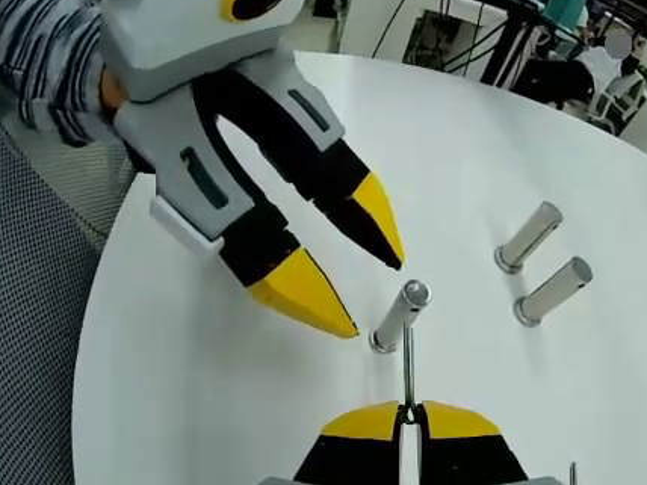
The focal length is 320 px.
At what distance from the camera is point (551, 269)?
225 mm

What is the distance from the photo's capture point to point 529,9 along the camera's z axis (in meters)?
0.315

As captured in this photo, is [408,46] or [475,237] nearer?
[475,237]

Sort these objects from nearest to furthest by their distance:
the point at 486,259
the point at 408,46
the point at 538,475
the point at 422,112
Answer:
the point at 538,475 → the point at 486,259 → the point at 422,112 → the point at 408,46

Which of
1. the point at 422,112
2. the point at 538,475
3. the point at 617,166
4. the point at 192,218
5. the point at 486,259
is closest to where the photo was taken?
the point at 192,218

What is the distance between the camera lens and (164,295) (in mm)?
190

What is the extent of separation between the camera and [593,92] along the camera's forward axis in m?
1.501

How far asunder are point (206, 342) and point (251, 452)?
6.8 cm

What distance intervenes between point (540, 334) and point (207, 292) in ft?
0.768

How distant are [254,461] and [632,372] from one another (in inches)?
12.12

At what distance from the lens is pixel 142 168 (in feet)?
0.353

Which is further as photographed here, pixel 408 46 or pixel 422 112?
pixel 408 46

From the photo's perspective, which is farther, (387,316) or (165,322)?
(165,322)

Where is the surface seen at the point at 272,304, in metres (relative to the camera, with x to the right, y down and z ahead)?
(-0.020, 0.023, 0.119)

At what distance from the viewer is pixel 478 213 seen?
0.255 m

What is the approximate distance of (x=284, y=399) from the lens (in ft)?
0.521

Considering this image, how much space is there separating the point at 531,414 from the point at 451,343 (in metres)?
0.076

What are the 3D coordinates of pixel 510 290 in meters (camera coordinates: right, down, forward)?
(0.139, 0.036, 0.209)

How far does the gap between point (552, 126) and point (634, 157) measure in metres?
0.301

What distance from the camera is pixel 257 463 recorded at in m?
0.136

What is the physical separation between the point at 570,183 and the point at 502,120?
0.438 ft

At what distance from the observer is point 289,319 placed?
187 millimetres

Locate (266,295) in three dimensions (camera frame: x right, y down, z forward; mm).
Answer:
(-21, 19, 116)
